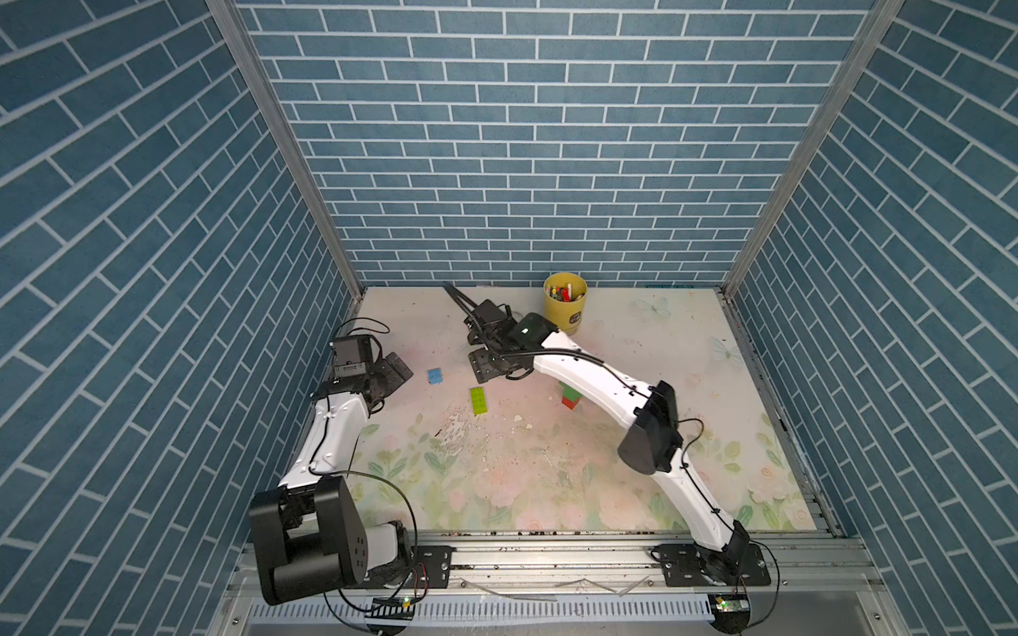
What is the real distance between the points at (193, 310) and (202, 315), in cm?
2.2
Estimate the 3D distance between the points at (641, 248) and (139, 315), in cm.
109.7
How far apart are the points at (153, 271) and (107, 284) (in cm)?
7.0
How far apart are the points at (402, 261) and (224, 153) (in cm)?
51.1
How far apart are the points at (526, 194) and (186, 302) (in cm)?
73.4
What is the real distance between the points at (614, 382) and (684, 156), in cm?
65.6
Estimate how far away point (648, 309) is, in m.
1.20
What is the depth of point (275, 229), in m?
0.87
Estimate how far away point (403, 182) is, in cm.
99.0
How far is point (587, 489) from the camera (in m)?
0.85
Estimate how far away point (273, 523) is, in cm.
40.8
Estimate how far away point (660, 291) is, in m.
1.29
